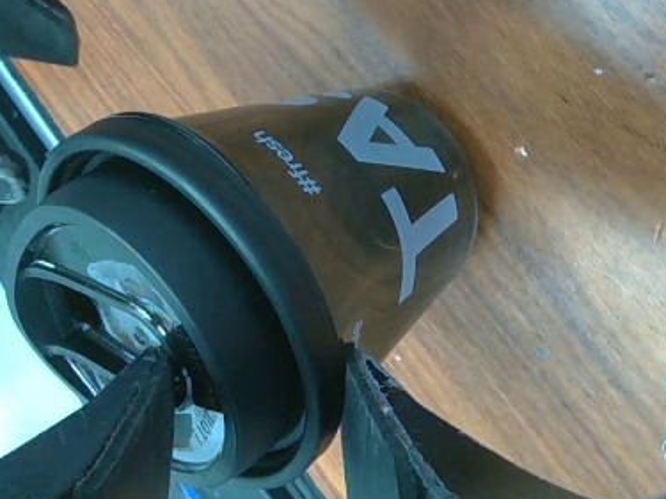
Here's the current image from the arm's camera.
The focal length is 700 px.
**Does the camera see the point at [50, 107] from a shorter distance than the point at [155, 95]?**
No

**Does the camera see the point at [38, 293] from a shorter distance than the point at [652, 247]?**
Yes

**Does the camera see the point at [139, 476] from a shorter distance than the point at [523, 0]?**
Yes

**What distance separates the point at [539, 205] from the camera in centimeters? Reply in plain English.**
The point at [539, 205] sits about 19.6 cm away.

